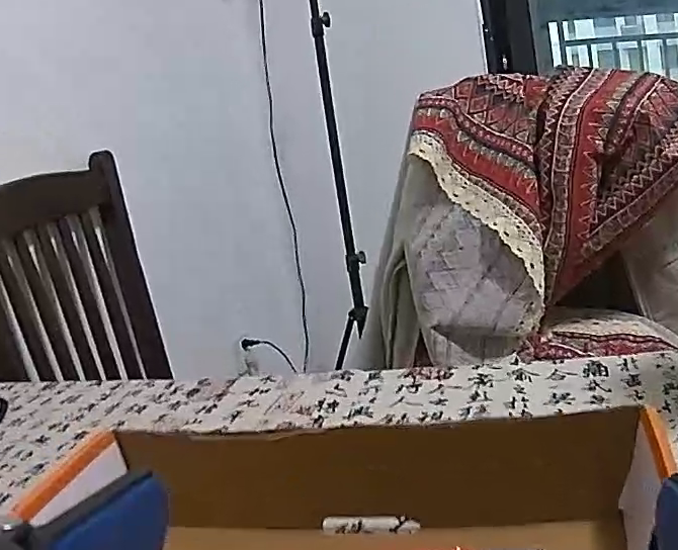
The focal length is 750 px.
In terms of distance to the camera, between the spot at column 198, row 428 and the spot at column 40, row 169 the larger belongs to the spot at column 40, row 169.
In this image, the depth of the spot at column 537, row 96 is roughly 46 inches.
The offset in depth of the spot at column 39, row 107 relative to the spot at column 627, row 440 is 30 inches.
The distance separating the spot at column 537, row 96 and the spot at column 25, row 387 is roughly 35 inches.
